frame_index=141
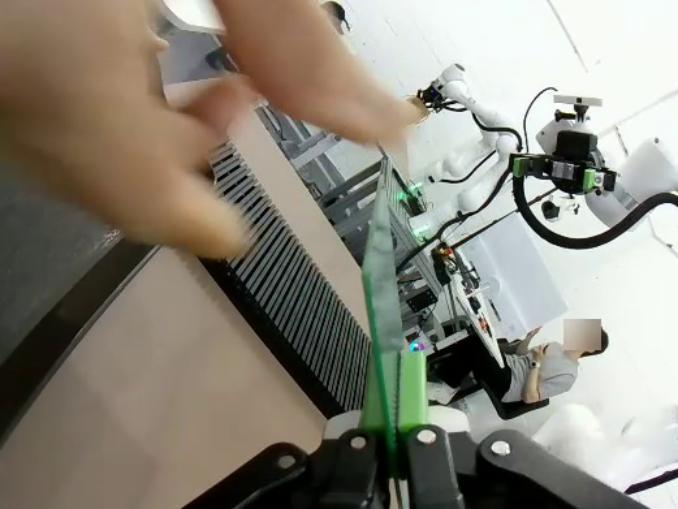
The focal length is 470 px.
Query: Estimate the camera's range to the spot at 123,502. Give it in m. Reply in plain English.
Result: About 0.24 meters.
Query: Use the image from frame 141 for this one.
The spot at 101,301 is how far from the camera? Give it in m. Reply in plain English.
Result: The spot at 101,301 sits about 0.30 meters away.
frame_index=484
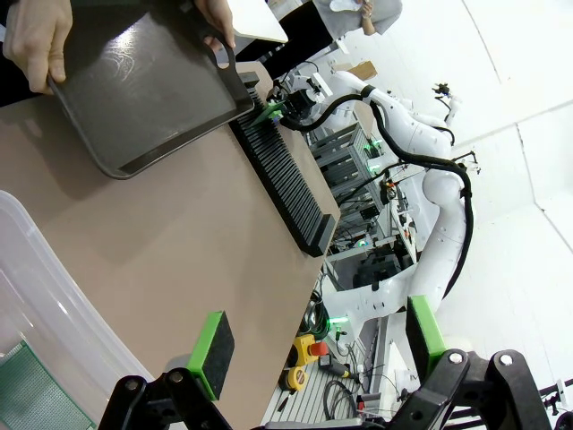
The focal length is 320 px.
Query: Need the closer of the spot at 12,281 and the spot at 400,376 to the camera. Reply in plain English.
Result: The spot at 12,281 is closer to the camera.
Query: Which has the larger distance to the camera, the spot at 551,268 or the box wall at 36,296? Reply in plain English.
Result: Looks like the spot at 551,268.
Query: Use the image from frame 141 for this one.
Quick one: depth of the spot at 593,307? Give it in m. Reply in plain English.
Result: I'd say 3.87 meters.
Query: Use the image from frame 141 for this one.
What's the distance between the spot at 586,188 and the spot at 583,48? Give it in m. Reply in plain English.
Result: approx 3.75 meters
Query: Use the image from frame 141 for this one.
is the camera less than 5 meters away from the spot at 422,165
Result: yes
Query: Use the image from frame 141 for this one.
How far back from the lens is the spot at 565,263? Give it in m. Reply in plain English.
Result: It's roughly 4.29 meters from the lens.
